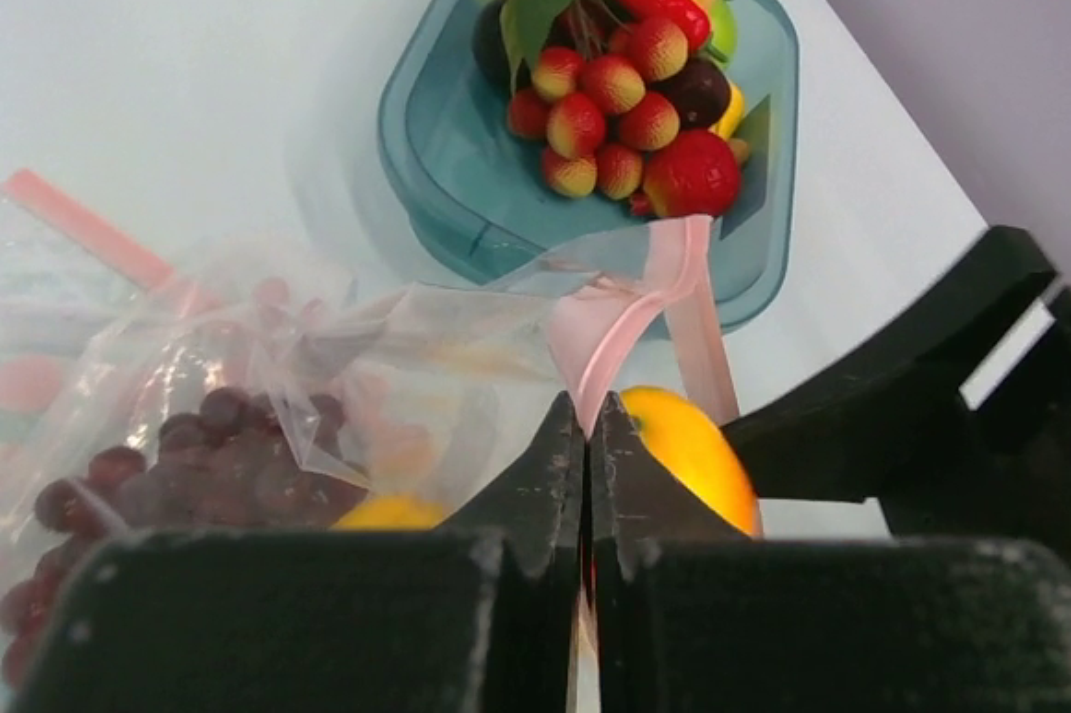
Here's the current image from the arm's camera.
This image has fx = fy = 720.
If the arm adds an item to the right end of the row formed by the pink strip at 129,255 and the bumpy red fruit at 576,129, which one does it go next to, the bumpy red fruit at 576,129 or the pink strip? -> The bumpy red fruit
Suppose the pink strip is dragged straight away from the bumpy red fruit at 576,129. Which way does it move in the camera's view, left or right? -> Left
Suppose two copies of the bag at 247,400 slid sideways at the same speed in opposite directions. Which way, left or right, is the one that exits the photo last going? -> Right
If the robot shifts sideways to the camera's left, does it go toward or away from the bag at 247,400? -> Toward
